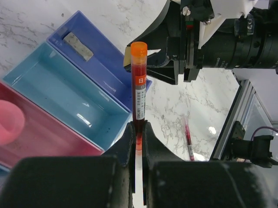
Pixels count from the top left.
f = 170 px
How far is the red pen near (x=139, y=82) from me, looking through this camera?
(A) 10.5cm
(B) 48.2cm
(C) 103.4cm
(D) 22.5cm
A

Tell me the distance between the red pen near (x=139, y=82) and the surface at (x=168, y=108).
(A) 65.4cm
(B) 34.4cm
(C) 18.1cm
B

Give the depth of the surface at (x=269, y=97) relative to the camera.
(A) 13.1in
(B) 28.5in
B

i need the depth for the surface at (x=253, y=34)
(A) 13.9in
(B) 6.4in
B

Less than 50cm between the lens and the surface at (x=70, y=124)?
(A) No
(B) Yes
B

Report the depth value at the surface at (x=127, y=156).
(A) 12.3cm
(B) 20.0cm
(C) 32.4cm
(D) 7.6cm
D

